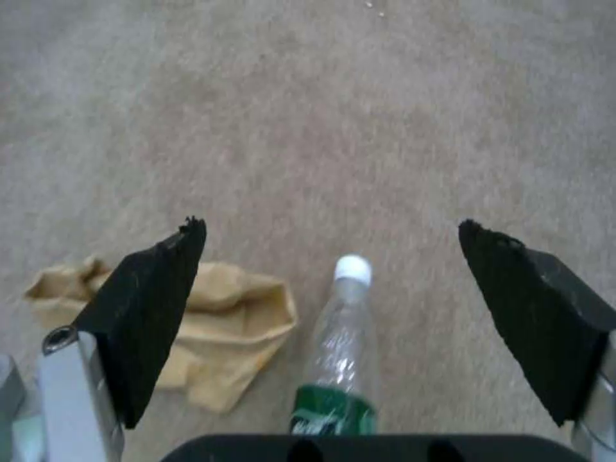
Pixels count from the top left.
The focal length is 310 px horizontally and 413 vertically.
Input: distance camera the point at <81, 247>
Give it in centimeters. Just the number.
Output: 31.1
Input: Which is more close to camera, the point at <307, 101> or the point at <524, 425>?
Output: point at <524, 425>
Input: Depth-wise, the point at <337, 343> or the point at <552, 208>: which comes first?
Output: point at <337, 343>
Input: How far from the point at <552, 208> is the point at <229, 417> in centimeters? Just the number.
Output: 37.8
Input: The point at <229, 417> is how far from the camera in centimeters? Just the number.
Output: 24.7
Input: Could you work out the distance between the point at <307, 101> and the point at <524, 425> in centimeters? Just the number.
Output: 34.7
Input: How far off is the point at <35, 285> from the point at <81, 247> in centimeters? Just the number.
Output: 10.1
